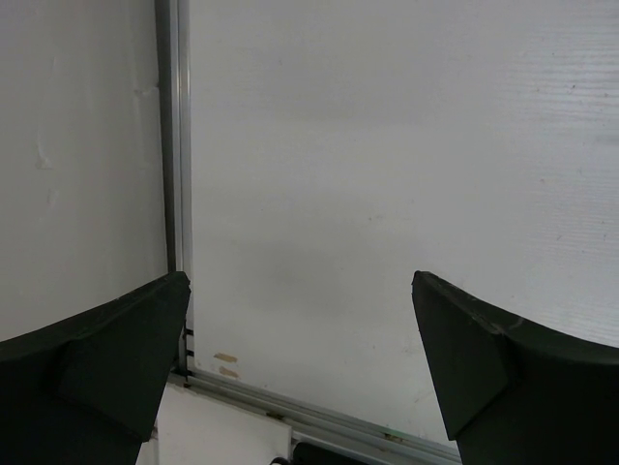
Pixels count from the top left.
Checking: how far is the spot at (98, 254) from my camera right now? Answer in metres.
The camera is 0.412 metres from the spot at (98, 254).

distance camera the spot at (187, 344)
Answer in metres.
Looks like 0.470 metres.

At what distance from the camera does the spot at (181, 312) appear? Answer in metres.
Around 0.145 metres.

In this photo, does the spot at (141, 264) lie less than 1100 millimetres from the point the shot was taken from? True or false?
true

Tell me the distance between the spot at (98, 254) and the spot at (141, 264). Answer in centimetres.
Best guess: 6.6 centimetres.

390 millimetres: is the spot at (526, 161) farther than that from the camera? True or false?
false

